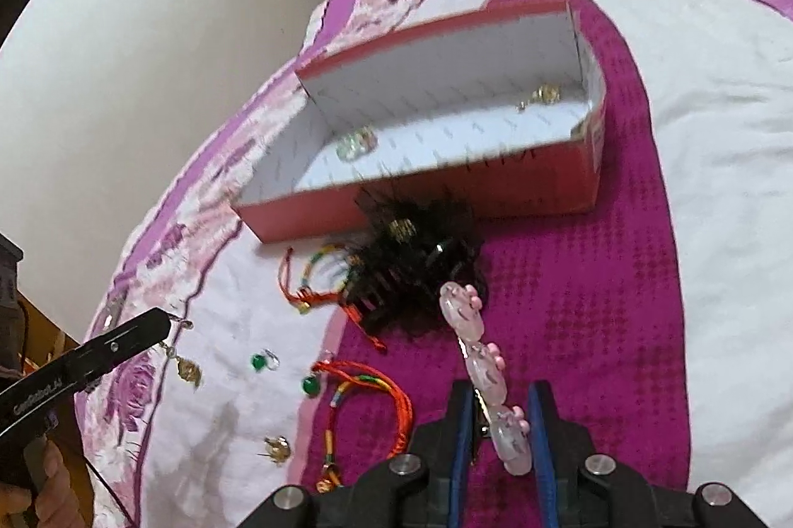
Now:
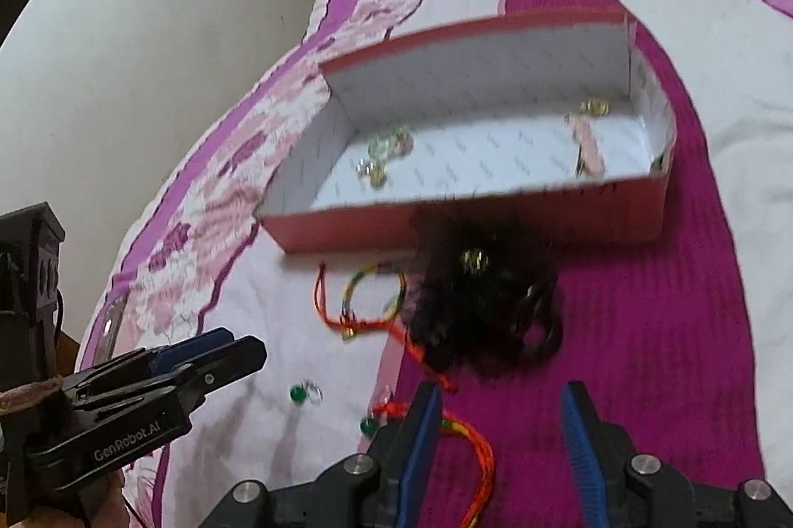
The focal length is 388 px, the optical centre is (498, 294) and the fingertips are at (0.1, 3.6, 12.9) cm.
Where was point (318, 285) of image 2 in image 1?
[284, 266]
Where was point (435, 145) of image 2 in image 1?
[397, 140]
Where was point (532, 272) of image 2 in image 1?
[451, 235]
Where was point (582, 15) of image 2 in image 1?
[528, 7]
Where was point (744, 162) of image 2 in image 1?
[689, 130]
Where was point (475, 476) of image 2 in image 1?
[395, 429]
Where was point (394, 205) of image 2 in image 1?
[342, 186]
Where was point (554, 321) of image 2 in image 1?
[478, 284]
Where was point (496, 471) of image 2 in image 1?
[413, 424]
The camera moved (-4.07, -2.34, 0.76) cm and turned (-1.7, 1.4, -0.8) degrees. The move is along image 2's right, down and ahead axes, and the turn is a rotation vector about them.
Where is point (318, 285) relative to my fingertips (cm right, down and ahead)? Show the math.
Same point in image 1: (284, 266)
Lens distortion: too large to triangulate
Estimated depth ≈ 24.0 cm
Right of the camera ≈ -12.0 cm
Down from the camera ≈ -0.6 cm
Offset = (right, down, depth) − fingertips = (-12.0, -0.6, 24.0) − (0.1, 3.6, 12.9) = (-12.1, -4.2, 11.1) cm
Between the fingers? no
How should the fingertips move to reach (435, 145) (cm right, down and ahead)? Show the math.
Same point in image 1: (397, 140)
Lens distortion: too large to triangulate
Estimated depth ≈ 29.3 cm
Right of the camera ≈ -5.1 cm
Down from the camera ≈ -12.0 cm
Offset = (right, down, depth) − fingertips = (-5.1, -12.0, 29.3) − (0.1, 3.6, 12.9) = (-5.2, -15.6, 16.4) cm
Between the fingers? no
